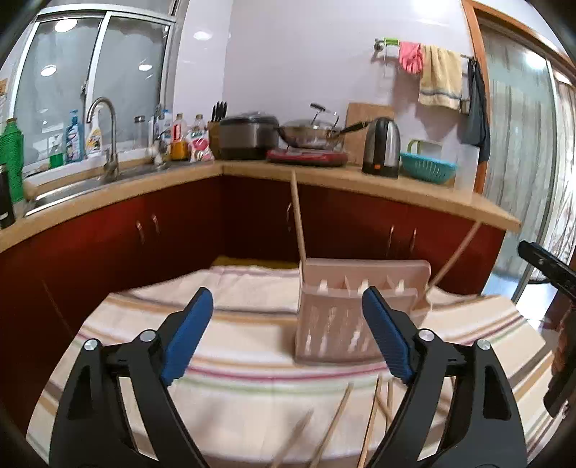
- In this picture, how far from the camera is the pink utensil holder near (x=334, y=323)?
(A) 34.1 cm (B) 23.9 cm
- (B)
- Checking: how far is the striped cloth near (x=251, y=381) from my camera right now?
(A) 24.9 cm (B) 69.0 cm (C) 14.9 cm (D) 41.4 cm
- (A)
- Which is closest to the camera between the spot at pixel (x=354, y=108) and the spot at pixel (x=264, y=419)?
(A) the spot at pixel (x=264, y=419) (B) the spot at pixel (x=354, y=108)
- (A)
- Tell me how far into the scene the spot at pixel (x=326, y=103) sits, measured from the camera.
(A) 162.4 cm (B) 110.0 cm
- (B)
- the depth at the spot at pixel (x=459, y=338)?
(A) 29.0 cm (B) 47.3 cm (C) 10.9 cm (D) 17.8 cm
- (A)
